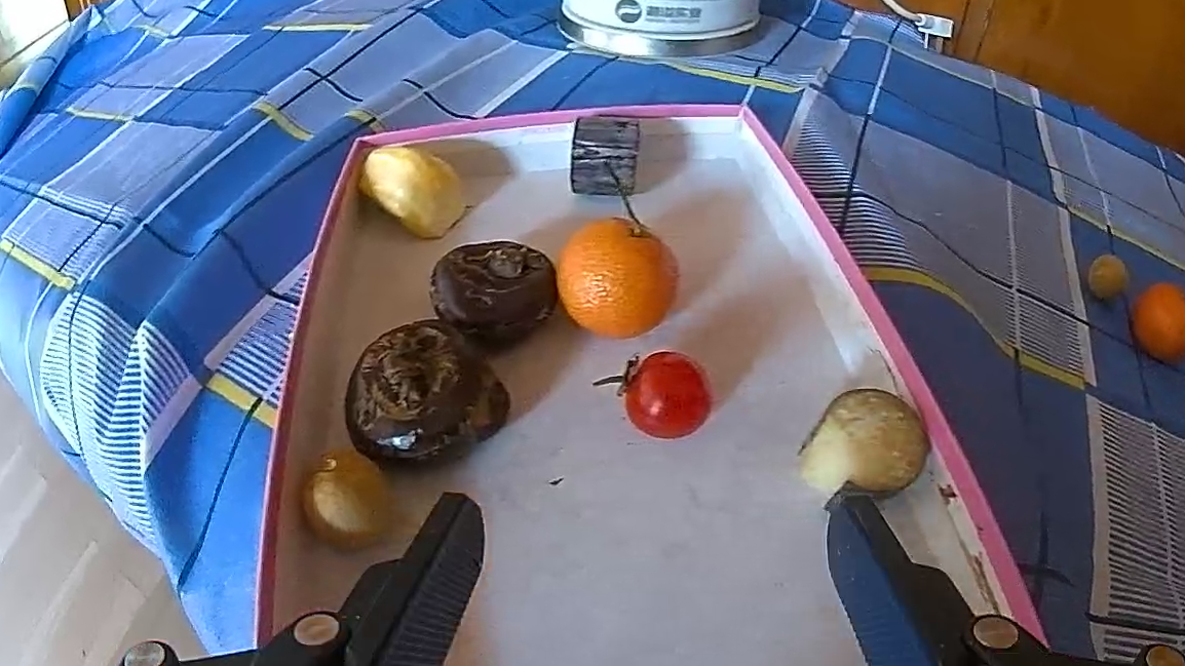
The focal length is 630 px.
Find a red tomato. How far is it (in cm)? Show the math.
Location: (666, 400)
Endpoints: (660, 351), (674, 437)
Size in pixels = sqrt((674 - 660)**2 + (437 - 351)**2) = 87 px
Real size ~ 2.6 cm
Depth = focal length * real size / size in pixels = 630 * 2.6 / 87 = 18.8 cm
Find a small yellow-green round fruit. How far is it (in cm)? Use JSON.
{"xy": [347, 493], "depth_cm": 15.2}
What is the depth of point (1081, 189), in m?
0.346
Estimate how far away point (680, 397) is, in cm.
18.3
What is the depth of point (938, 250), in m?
0.262
